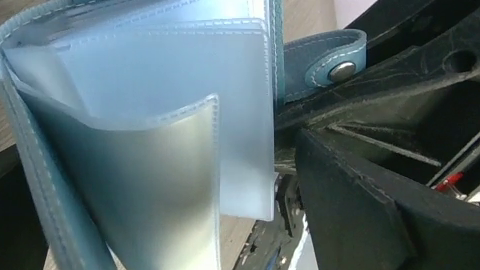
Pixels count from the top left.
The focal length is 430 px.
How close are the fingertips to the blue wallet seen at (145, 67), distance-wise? approximately 5.2 centimetres
